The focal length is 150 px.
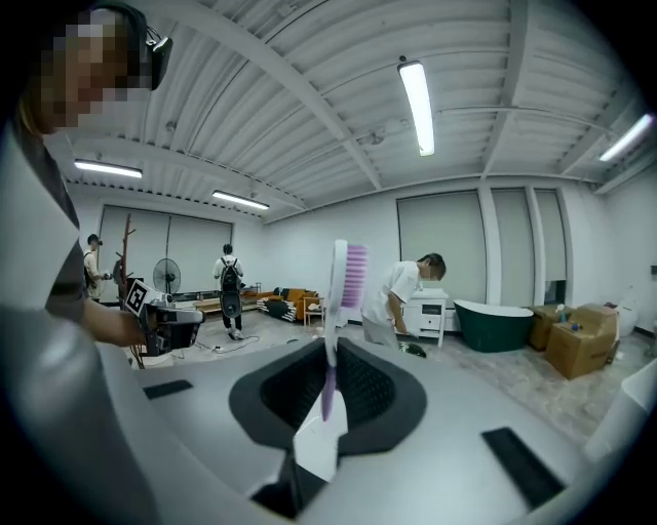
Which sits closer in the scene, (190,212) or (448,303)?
(448,303)

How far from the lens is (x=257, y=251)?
468.6 centimetres

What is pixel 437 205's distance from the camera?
2.423m

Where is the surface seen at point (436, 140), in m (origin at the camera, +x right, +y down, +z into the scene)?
(1.427, -1.669, 1.537)

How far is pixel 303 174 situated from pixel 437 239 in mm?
2668

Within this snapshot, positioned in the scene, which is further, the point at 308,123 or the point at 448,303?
the point at 448,303

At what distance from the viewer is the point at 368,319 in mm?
1218

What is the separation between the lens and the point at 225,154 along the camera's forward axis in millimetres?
1745

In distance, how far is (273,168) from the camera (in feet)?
7.527

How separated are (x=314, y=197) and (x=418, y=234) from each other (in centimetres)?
241.1

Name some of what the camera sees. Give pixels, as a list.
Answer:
- toothbrush [334,307]

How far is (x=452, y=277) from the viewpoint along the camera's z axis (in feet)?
7.506

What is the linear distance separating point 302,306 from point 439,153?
3600 mm

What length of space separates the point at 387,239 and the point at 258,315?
11.566 ft

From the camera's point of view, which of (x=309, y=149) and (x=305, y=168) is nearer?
(x=309, y=149)

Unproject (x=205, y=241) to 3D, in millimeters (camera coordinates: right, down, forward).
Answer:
(-3409, -608, 3535)

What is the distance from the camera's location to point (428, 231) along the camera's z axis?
252.5cm

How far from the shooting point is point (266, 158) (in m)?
2.014
